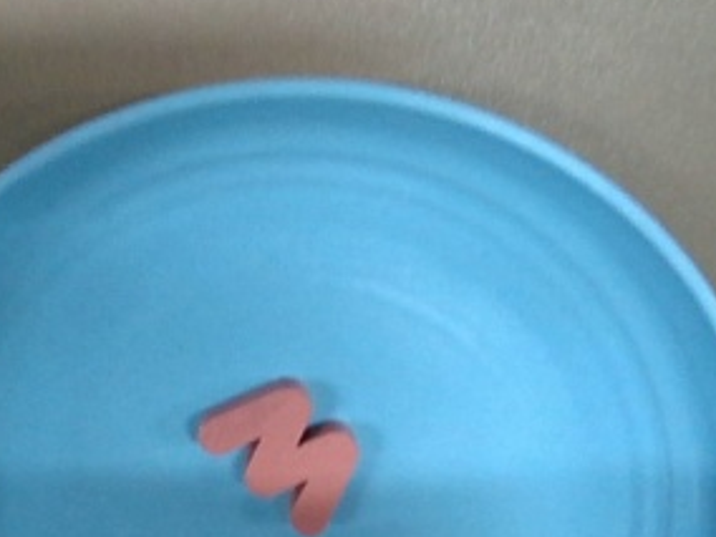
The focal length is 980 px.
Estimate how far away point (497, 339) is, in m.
0.208
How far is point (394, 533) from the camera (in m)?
0.222
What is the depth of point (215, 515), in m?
0.223
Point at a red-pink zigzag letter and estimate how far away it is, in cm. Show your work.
Pixel: (283, 452)
Edge pixels: (235, 398), (341, 499)
Span in the image = √((341 − 235)² + (499 − 398)²) = 146 px
Actual span ≈ 3.2 cm
Distance from the camera = focal length × actual span ÷ span in the image = 980 × 3.2 ÷ 146 = 21.5 cm
